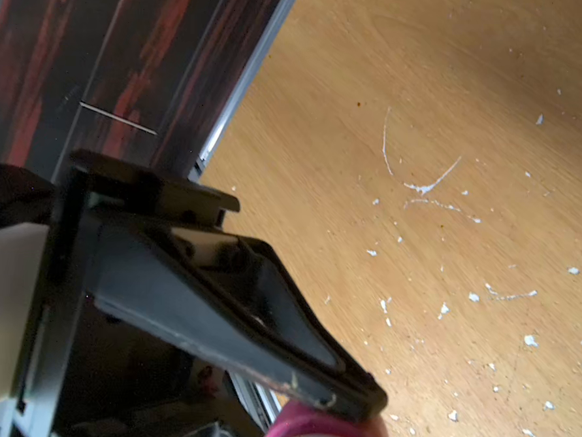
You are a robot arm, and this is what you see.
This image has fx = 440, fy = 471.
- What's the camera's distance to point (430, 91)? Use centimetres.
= 39.5
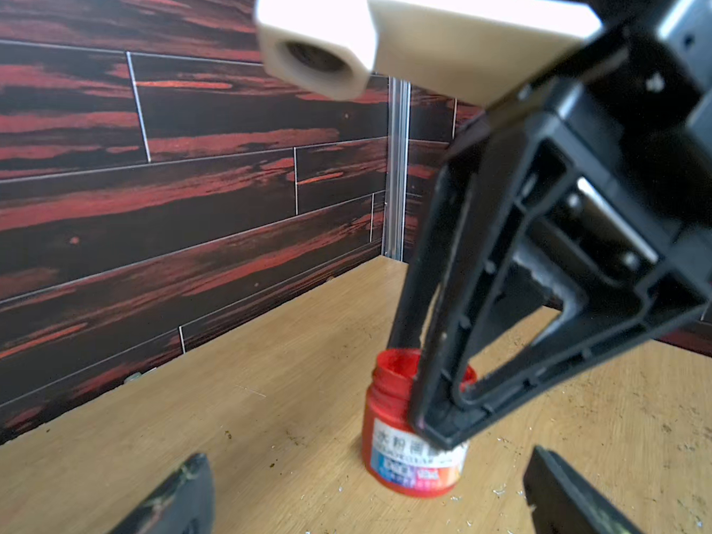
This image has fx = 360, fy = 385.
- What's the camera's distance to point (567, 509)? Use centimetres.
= 7.4
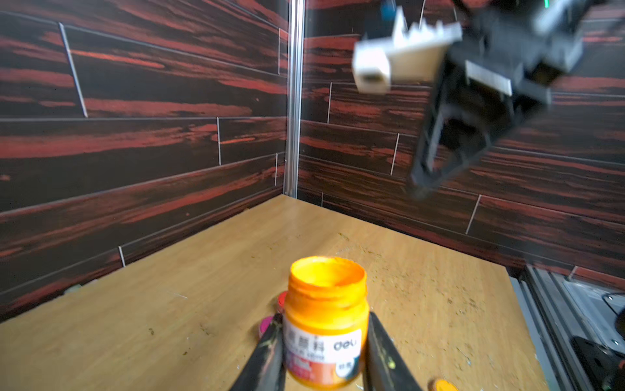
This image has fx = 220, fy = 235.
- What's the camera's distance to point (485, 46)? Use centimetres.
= 12.2
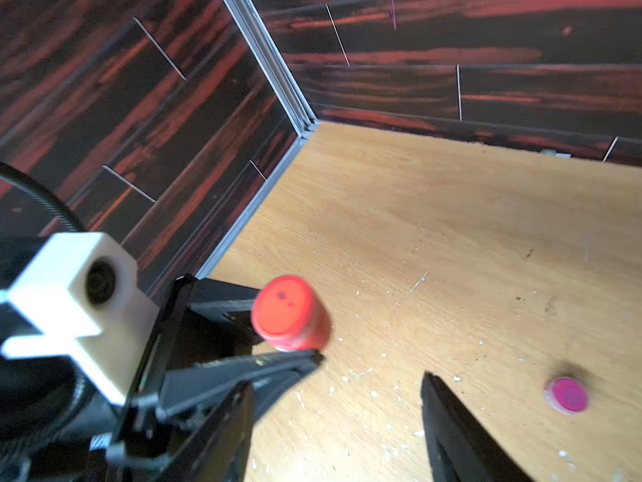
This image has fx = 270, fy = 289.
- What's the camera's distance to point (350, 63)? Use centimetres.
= 54.4
